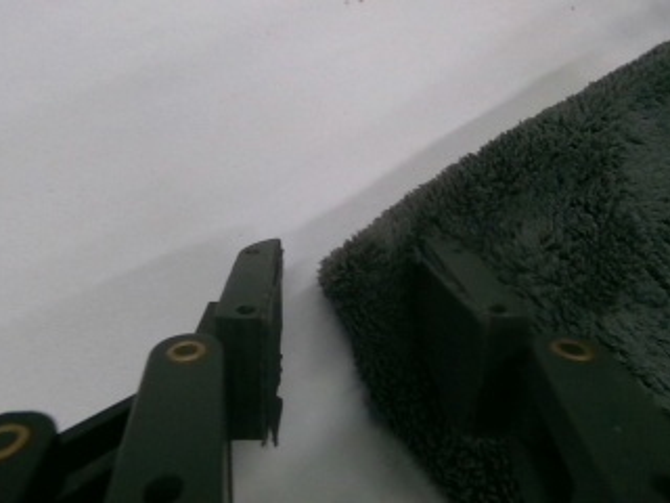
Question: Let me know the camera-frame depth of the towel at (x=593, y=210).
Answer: ~11.0 centimeters

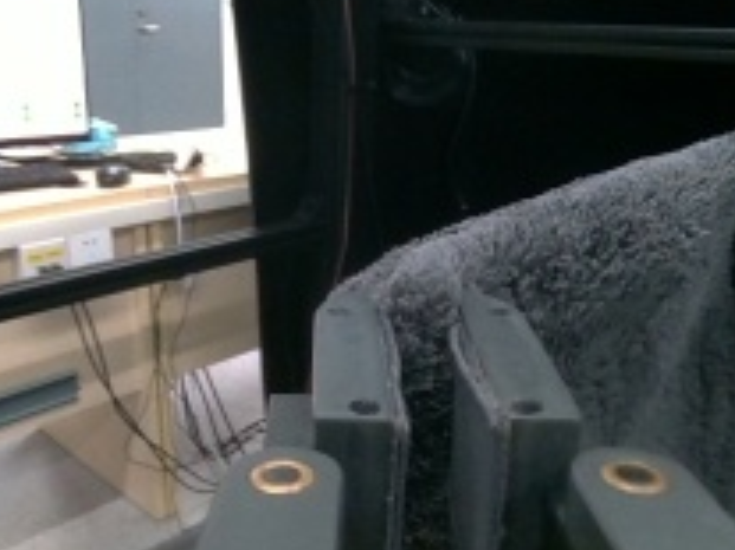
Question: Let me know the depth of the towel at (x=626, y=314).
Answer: ~16.3 centimeters

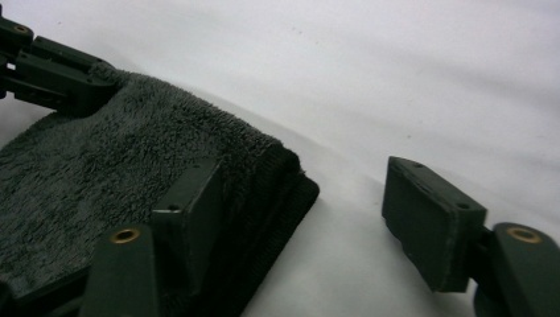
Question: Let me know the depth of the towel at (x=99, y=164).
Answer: ~11.2 centimeters

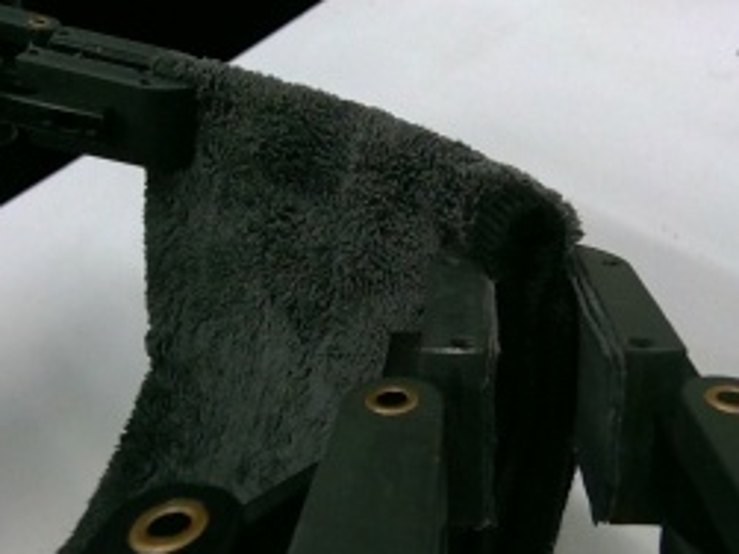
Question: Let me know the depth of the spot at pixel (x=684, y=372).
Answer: ~7.1 centimeters

